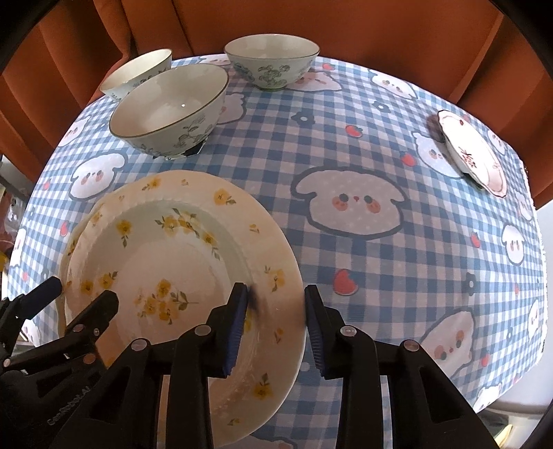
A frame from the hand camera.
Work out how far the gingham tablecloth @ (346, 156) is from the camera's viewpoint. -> 21.4 centimeters
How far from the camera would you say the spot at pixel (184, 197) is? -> 13.5 centimeters
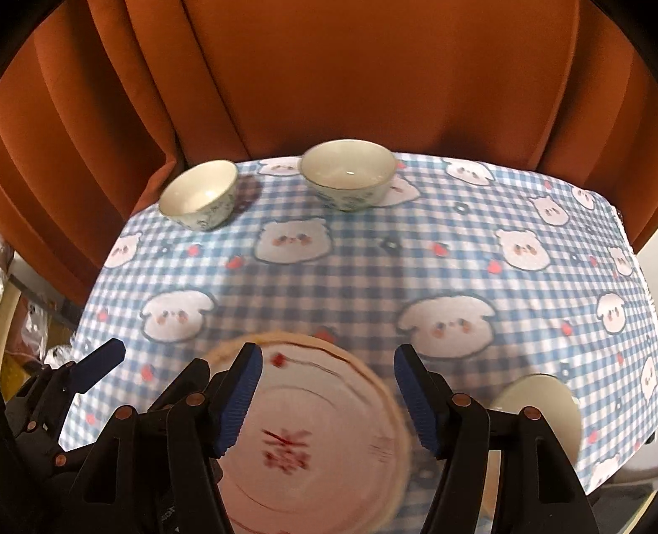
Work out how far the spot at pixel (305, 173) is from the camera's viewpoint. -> 31.8 centimeters
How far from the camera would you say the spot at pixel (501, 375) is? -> 21.2 centimeters
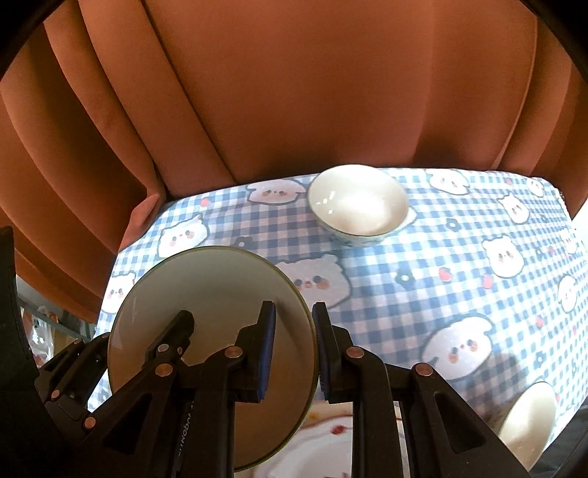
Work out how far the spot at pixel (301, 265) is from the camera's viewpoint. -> 29.9 centimeters
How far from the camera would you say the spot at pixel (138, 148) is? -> 26.6 centimeters
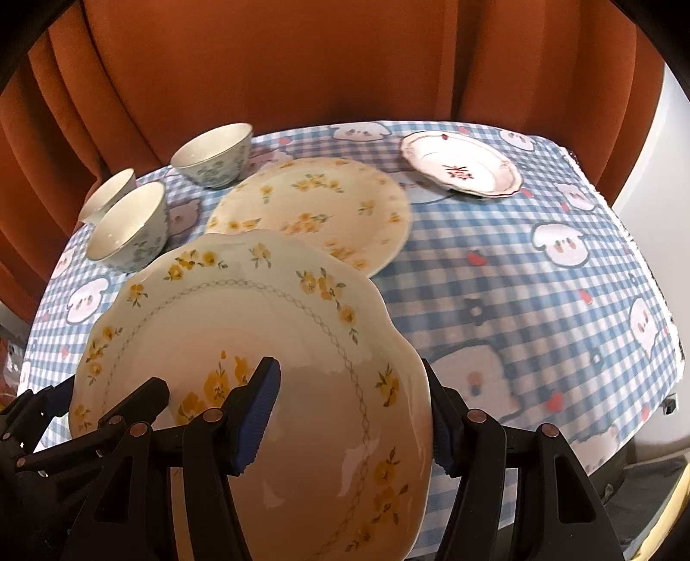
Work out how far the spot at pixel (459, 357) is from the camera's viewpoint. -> 19.7 centimeters
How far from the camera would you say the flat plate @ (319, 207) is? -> 28.5 centimeters
